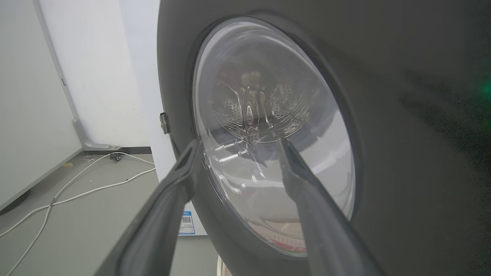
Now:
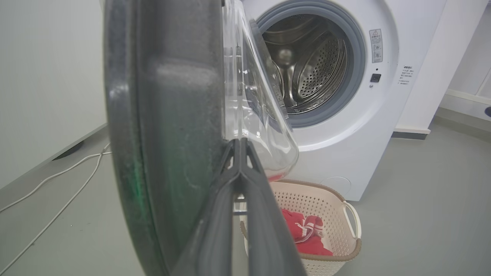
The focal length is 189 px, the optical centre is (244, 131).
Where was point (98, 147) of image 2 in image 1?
[47, 196]
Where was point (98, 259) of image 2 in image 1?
out of view
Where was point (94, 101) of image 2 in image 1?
[38, 142]
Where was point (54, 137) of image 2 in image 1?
out of view
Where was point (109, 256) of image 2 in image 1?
out of view
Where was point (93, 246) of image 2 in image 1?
out of view
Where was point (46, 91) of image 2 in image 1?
out of view
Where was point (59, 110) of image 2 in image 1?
out of view
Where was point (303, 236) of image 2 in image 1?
out of view
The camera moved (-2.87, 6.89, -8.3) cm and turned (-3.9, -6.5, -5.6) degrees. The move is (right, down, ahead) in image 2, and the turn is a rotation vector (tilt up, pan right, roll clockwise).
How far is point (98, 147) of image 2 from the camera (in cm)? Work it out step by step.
In image 1: (47, 196)
Lens distortion: too large to triangulate
Depth by eye: about 102.6 cm
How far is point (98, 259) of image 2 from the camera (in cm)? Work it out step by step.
In image 1: out of view, so can't triangulate
Depth by eye: about 52.6 cm
